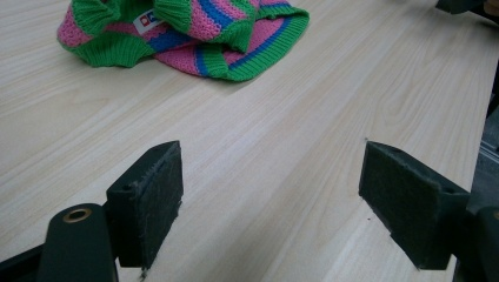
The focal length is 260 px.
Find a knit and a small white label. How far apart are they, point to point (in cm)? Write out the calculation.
Knit: pixel (217, 38), depth ≈ 19.3 cm
Small white label: pixel (146, 20), depth ≈ 19.1 cm
Offset in the image plane ≈ 5.5 cm
Depth offset = 19.3 − 19.1 = 0.2 cm
Straight-line distance = √(offset in the image plane² + depth offset²) = √(5.5² + 0.2²) = 5.5 cm
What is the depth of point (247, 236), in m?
0.140
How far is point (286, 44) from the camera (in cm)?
24.8
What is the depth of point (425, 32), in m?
0.309
